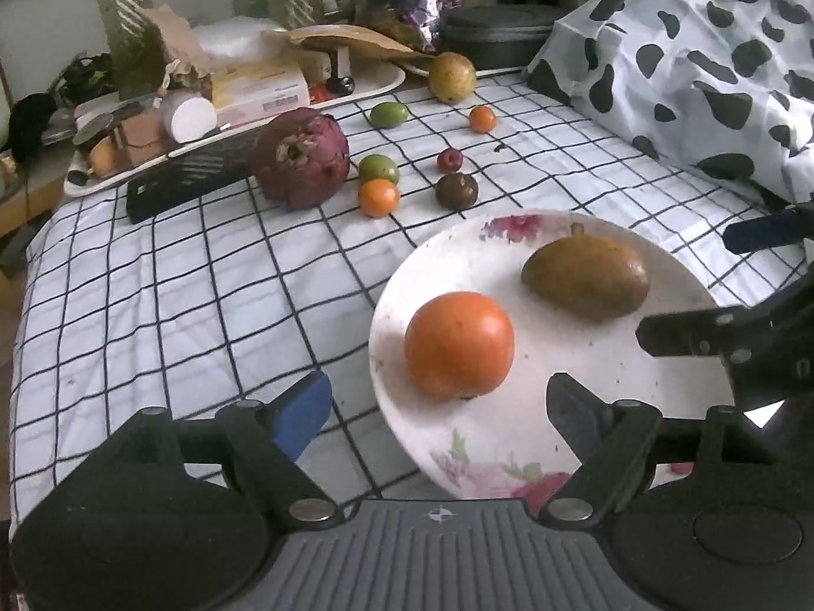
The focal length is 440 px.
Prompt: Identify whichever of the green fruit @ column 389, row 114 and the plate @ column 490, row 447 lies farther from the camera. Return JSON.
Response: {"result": "green fruit"}

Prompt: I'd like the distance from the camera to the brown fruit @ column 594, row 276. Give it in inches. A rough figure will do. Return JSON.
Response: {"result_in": 9}

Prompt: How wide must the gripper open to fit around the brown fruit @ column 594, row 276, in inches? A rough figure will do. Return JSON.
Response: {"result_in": 2}

